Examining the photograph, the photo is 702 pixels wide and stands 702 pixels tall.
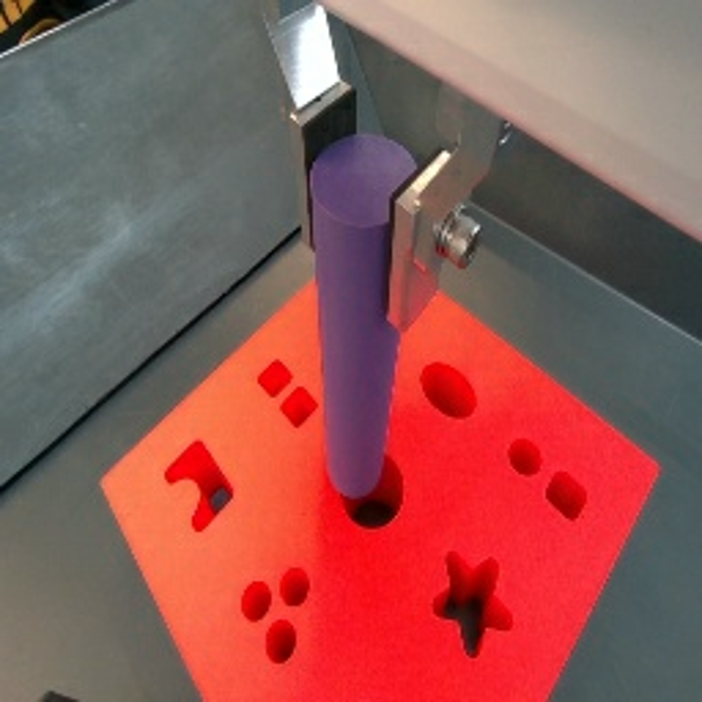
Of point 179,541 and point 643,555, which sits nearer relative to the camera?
point 179,541

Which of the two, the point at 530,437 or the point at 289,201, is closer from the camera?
the point at 530,437

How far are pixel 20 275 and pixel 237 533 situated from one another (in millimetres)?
244

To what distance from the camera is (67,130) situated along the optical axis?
13.63 inches

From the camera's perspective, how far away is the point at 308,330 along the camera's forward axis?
297 millimetres

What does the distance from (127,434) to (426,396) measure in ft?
0.75

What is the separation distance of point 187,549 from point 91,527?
0.11 meters

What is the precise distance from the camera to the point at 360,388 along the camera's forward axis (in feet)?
0.55

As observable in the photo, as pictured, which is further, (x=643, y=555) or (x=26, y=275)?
(x=26, y=275)

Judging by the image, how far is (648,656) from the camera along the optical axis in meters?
0.23

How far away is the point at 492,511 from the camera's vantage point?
226 mm

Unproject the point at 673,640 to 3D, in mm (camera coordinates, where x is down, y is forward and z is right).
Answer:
(119, 234, 181)

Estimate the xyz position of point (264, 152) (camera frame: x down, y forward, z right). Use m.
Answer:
(-0.146, 0.419, -0.077)

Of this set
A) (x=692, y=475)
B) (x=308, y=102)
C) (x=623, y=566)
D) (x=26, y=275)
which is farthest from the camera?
(x=26, y=275)

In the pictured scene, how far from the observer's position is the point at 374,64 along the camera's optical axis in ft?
1.50

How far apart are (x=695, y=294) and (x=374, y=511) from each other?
0.27 meters

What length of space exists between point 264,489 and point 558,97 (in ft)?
0.70

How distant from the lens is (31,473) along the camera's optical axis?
0.32 meters

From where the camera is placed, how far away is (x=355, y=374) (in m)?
0.16

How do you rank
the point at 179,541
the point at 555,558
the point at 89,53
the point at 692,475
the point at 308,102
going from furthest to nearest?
the point at 89,53, the point at 692,475, the point at 179,541, the point at 555,558, the point at 308,102

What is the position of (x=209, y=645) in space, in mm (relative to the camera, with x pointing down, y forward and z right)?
(107, 205, -64)

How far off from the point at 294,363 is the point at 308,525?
8.5 cm

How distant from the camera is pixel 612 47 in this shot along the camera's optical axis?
0.06m
